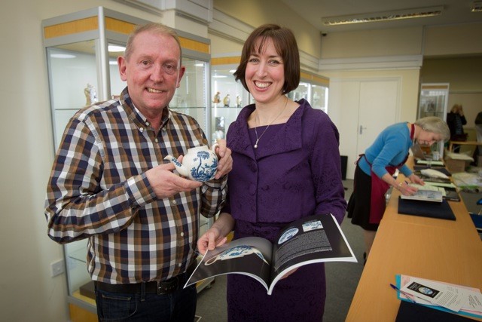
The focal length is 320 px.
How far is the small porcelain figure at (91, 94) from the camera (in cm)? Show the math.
Edges: (88, 83), (91, 104)
True size: about 13.7 cm
Size in pixels = sqrt((91 - 88)^2 + (104 - 83)^2) = 21 px
Distance = focal length * true size / size in pixels = 320 * 13.7 / 21 = 208.8 cm
